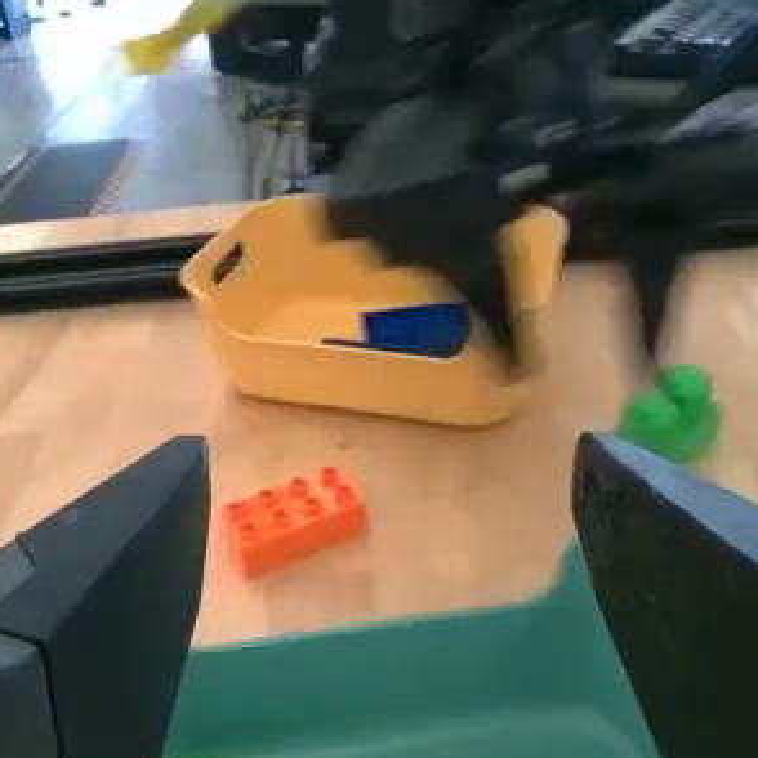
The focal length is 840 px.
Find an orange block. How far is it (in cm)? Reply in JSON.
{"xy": [300, 516], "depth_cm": 38.5}
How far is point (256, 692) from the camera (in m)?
0.293
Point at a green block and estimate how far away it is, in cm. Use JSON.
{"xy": [674, 413], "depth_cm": 39.6}
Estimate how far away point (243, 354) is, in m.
0.472
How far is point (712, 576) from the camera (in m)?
0.074
